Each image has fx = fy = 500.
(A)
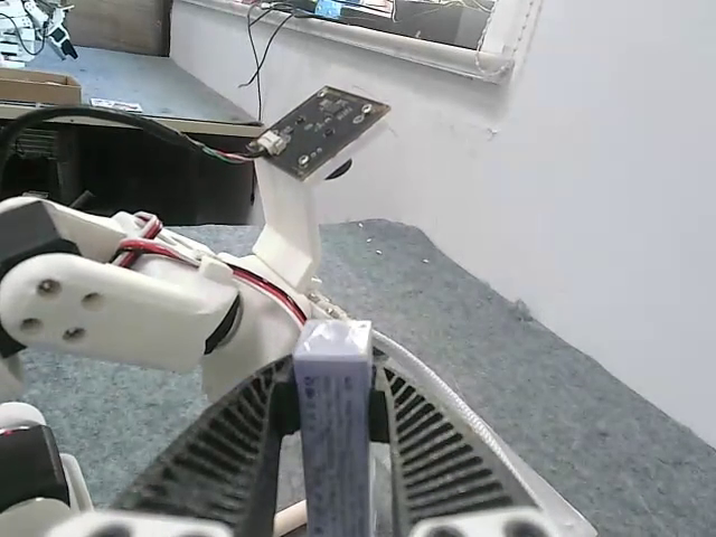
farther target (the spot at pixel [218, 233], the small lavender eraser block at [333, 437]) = spot at pixel [218, 233]
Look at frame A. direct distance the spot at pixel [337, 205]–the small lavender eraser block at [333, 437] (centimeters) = 84.5
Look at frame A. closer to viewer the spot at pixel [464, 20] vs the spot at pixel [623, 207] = spot at pixel [623, 207]
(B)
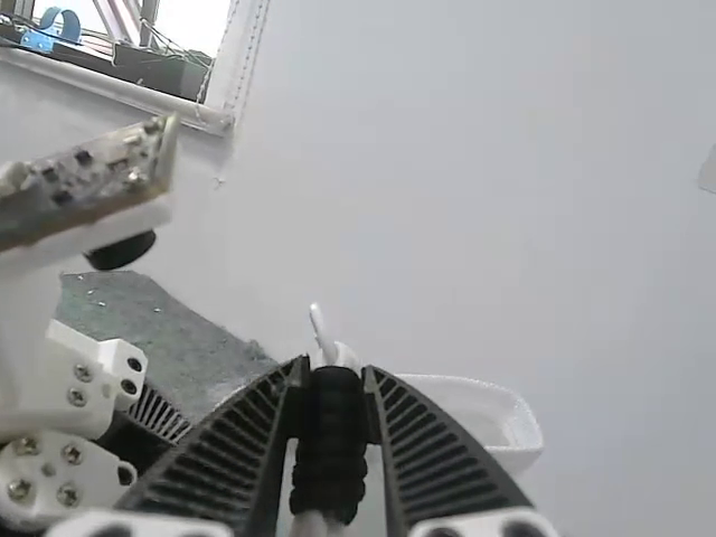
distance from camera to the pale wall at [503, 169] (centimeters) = 47.5
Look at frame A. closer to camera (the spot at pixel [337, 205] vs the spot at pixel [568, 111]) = spot at pixel [568, 111]
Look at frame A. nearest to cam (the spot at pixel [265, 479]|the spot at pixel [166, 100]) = spot at pixel [265, 479]
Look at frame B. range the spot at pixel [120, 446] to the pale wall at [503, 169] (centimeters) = 40.3
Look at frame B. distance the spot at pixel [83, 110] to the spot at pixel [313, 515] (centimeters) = 83.7
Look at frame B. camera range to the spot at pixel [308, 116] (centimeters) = 57.6
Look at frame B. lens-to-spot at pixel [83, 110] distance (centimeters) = 77.2
